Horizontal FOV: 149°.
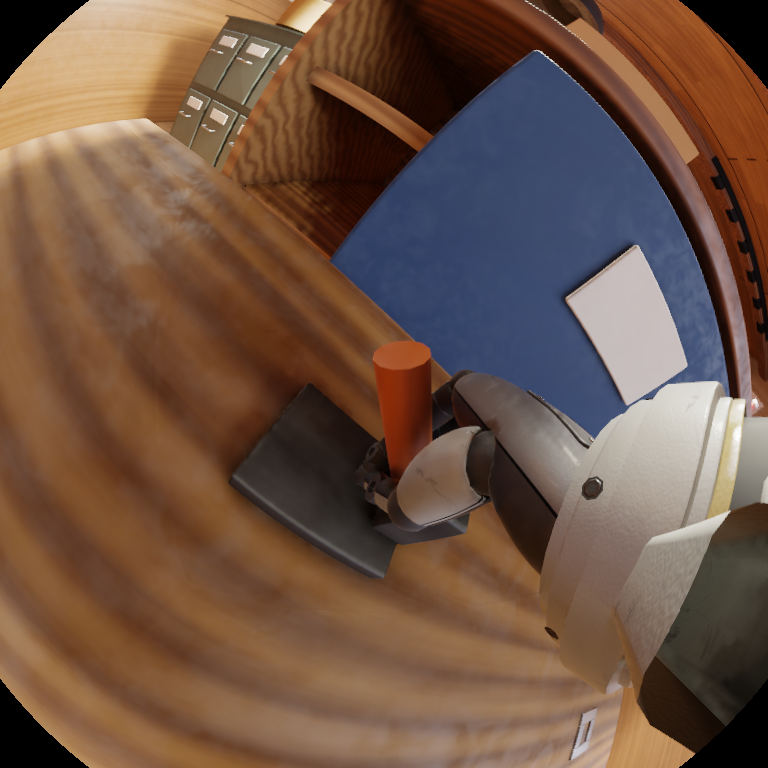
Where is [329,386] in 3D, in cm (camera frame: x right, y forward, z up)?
(-3.9, 20.6, -0.2)

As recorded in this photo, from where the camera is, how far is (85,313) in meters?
0.10

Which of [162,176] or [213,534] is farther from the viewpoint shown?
[162,176]

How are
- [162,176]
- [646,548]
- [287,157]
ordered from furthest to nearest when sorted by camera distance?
[287,157] > [162,176] > [646,548]

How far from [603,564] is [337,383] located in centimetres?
19.9

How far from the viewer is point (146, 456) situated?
0.347 ft

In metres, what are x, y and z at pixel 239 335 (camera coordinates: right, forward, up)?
(-0.096, 0.176, 0.032)

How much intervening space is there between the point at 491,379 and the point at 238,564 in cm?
14.0

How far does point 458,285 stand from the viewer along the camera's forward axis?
0.42 metres

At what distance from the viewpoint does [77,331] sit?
0.10m

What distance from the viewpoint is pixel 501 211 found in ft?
1.08

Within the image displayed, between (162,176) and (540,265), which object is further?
(540,265)

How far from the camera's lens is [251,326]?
7.34 inches

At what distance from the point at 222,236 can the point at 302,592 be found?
0.895 ft

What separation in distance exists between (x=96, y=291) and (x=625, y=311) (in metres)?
0.59

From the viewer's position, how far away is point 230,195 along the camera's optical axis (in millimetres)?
242

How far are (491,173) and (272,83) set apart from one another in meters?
0.45

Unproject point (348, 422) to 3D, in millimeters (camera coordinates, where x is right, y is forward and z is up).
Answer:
(-22, 182, -24)

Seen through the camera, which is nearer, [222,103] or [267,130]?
[267,130]

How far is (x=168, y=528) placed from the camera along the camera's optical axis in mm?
97

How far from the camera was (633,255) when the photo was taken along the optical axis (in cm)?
27.6

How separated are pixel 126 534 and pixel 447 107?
5.105 ft

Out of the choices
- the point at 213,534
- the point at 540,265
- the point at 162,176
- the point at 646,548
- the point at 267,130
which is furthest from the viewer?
the point at 267,130
